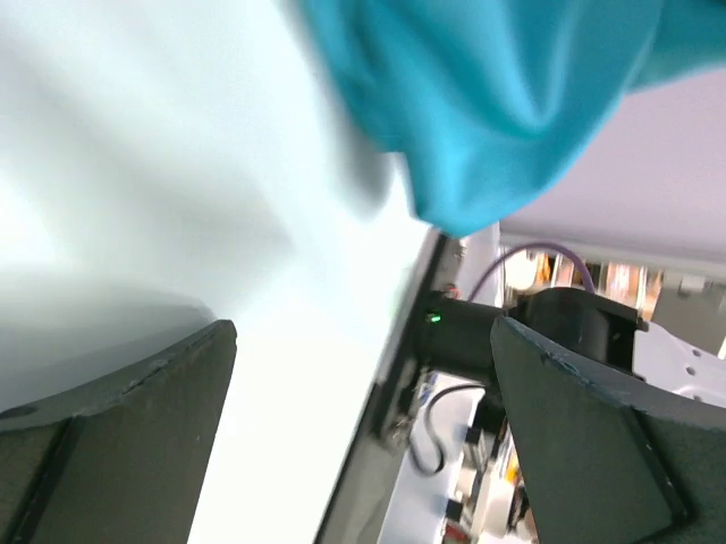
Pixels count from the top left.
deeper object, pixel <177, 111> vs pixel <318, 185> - Pixel <318, 185>
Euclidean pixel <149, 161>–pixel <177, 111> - 1.6 centimeters
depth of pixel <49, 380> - 9.9 centimeters
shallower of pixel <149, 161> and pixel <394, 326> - Pixel <149, 161>
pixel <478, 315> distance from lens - 34.3 centimeters
